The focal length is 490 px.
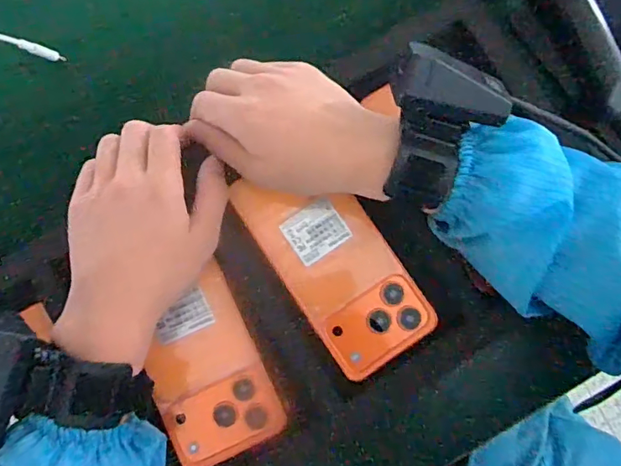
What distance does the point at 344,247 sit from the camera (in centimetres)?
34.9

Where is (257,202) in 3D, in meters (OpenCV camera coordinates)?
(-0.038, -0.022, 0.355)

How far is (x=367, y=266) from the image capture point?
34.6 centimetres

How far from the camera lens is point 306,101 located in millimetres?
306

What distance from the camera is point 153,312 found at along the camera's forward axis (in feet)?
0.981

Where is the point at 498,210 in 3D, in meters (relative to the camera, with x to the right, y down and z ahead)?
(0.109, -0.013, 0.286)

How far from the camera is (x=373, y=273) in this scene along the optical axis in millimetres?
344

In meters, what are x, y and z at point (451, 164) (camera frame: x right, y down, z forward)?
(0.083, -0.040, 0.291)

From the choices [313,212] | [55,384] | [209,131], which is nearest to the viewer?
[55,384]

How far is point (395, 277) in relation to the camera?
34.4 centimetres

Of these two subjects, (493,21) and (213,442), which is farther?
(493,21)

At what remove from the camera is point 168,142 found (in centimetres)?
31.7

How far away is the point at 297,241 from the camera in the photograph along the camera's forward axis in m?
0.347

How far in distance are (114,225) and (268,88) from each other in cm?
12.4

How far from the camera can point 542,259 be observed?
0.287 metres

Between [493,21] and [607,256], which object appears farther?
[493,21]

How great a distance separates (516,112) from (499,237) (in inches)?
3.42

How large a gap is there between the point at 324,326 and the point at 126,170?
16.5 cm

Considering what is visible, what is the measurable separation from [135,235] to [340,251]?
0.137 m

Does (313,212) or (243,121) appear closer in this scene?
(243,121)

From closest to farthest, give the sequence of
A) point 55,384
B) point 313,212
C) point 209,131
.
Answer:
1. point 55,384
2. point 209,131
3. point 313,212

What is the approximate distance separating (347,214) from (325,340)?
0.089 metres

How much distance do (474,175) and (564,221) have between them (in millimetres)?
55
